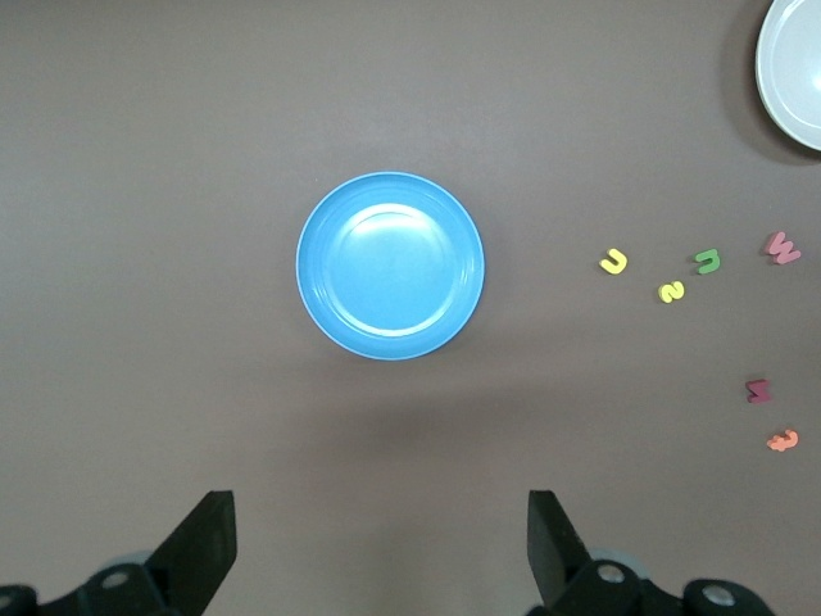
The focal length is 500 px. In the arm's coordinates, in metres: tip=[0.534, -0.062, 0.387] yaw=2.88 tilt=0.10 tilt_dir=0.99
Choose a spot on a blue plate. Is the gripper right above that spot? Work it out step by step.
Blue plate: pixel (389, 250)
Where the gripper would land: (416, 306)
Error right in the picture ≈ -0.029 m
Error up in the picture ≈ 0.061 m
Picture right, in the arm's axes = (cos(yaw), sin(yaw)) = (cos(2.88), sin(2.88)) = (-0.966, 0.259)
Picture up, in the arm's axes = (-sin(yaw), cos(yaw)) = (-0.259, -0.966)
Move = error right × picture right + error up × picture up = -0.029 × (-0.966, 0.259) + 0.061 × (-0.259, -0.966) = (0.012, -0.066) m
New position = tip + move = (0.534, -0.062) + (0.012, -0.066) = (0.546, -0.128) m
Length of the move = √(0.012² + (-0.066)²) = 0.067 m
Lined up (within 0.02 m)? 0.067 ≥ 0.02, so no
